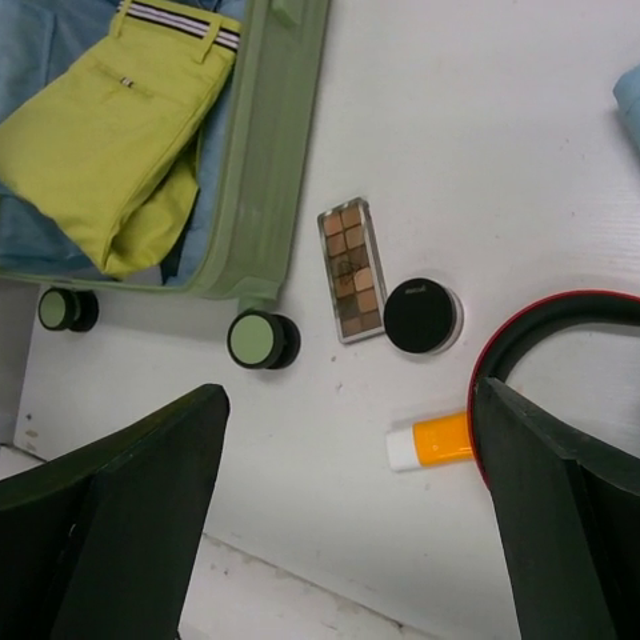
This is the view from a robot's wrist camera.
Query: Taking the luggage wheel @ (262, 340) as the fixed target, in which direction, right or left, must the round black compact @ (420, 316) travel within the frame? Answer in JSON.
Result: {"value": "left"}
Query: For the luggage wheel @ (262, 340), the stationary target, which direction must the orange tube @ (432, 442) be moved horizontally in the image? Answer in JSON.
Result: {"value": "left"}
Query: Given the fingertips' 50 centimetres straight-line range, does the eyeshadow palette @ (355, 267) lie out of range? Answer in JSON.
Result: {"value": false}
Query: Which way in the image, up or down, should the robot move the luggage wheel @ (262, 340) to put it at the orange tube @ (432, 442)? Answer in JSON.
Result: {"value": "down"}
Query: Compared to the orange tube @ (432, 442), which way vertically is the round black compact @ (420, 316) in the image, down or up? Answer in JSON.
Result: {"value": "up"}
